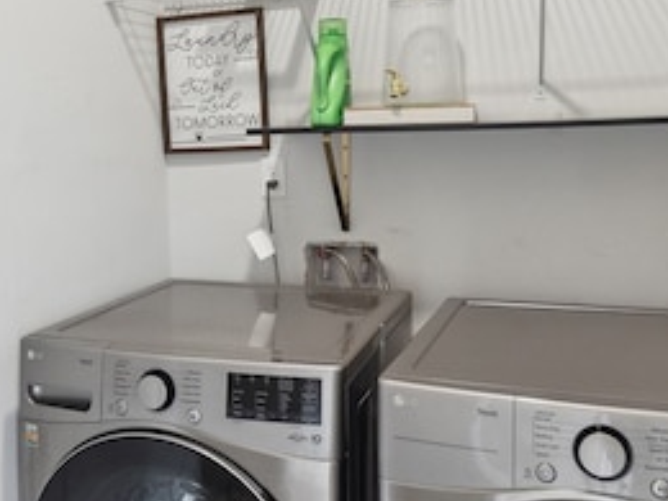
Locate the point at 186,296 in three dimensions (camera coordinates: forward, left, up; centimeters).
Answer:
(195, 38, -12)

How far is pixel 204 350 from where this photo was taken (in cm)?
141

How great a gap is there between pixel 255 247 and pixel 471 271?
534 mm

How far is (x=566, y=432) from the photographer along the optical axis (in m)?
1.18

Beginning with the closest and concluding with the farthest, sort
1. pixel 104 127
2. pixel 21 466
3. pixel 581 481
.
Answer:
pixel 581 481 → pixel 21 466 → pixel 104 127

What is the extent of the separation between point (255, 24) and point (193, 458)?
3.80ft

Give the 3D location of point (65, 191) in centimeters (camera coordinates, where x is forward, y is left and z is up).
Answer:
(169, 60, 13)

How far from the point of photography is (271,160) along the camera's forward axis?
2080 millimetres

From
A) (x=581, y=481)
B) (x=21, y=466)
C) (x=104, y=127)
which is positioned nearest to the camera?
(x=581, y=481)

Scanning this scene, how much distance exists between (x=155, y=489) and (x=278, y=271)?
79cm

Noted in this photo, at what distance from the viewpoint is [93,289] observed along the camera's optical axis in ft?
5.89

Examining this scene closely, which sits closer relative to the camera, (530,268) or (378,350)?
(378,350)

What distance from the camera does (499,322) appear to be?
1.73 meters

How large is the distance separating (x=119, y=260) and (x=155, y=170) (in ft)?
1.03

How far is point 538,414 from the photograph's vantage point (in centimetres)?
119

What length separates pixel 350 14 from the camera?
2001 millimetres

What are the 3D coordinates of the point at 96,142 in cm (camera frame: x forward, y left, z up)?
(181, 57, 26)

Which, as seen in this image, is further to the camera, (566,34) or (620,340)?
(566,34)

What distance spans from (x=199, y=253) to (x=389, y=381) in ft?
3.35

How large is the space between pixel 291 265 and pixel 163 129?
0.51m

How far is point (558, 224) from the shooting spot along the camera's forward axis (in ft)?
6.32

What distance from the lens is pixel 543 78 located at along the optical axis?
1.90 meters

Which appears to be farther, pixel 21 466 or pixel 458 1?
pixel 458 1
